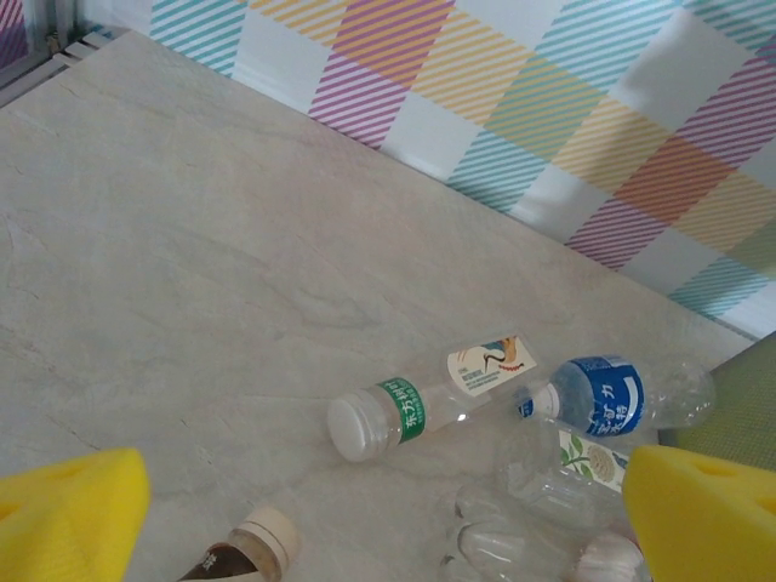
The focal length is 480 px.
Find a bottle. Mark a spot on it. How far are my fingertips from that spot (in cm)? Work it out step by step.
Where the fingertips would meet: at (385, 472), depth ≈ 9.3 cm
Bottle: at (602, 394), depth ≈ 36.1 cm
Forward = object depth - fingertip depth = 36.1 - 9.3 = 26.8 cm
Right of the fingertips ≈ 16.8 cm
Down from the fingertips ≈ 4.3 cm
Distance = sqrt(forward^2 + right^2 + down^2) = sqrt(26.8^2 + 16.8^2 + 4.3^2) = 31.9 cm
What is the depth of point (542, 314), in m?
0.48
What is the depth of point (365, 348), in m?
0.36
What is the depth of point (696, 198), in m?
0.54
